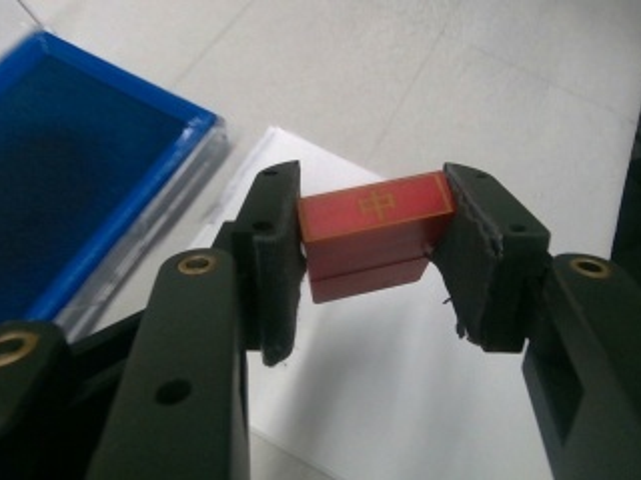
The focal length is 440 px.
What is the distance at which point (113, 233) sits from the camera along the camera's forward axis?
14.7cm

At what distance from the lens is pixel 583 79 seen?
8.50 inches

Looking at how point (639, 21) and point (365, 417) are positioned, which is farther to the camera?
point (639, 21)

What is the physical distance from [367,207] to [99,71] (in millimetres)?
146

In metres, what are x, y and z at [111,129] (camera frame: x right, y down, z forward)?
(-0.077, -0.041, 0.164)

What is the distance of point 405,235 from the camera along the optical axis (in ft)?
0.281

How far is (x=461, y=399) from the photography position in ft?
0.477

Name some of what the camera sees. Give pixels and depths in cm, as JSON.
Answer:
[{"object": "blue tray", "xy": [27, 171], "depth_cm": 15.5}, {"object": "small red rectangular block", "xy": [373, 233], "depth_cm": 8.2}]

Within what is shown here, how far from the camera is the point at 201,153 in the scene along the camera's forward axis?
6.58 inches

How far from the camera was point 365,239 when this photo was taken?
84 millimetres

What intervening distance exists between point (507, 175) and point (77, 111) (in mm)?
176

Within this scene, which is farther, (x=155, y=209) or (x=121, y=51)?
(x=121, y=51)

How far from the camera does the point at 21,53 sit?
171 millimetres

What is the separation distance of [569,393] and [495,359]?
0.299 ft

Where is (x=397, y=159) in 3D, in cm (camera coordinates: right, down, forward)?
(3.3, -3.5, 18.6)

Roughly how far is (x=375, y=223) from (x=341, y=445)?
3.51 inches

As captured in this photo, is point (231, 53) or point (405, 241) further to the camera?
point (231, 53)

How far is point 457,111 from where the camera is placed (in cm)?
20.0
